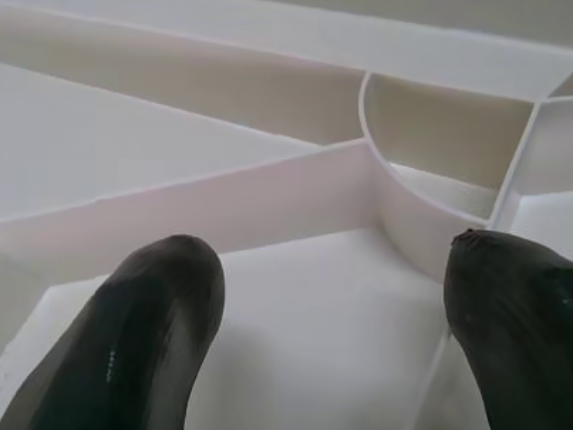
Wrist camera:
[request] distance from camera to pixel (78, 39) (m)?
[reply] 0.193 m
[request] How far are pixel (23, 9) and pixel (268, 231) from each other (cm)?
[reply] 12.9 cm
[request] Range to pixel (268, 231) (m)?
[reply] 0.140 m
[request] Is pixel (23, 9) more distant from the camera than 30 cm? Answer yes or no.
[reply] No
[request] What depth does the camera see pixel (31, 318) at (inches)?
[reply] 5.9 in
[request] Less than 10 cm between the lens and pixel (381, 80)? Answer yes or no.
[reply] No
